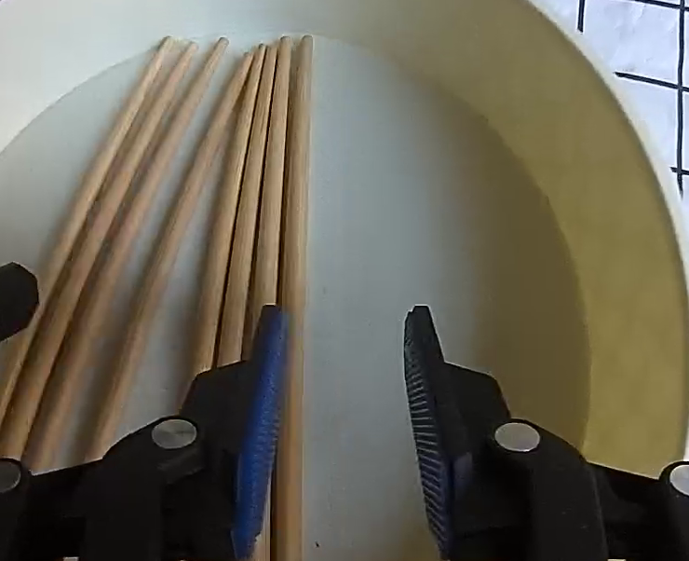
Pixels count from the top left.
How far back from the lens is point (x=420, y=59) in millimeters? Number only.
189
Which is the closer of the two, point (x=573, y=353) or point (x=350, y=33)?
point (x=573, y=353)
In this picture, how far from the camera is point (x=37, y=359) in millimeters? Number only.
181
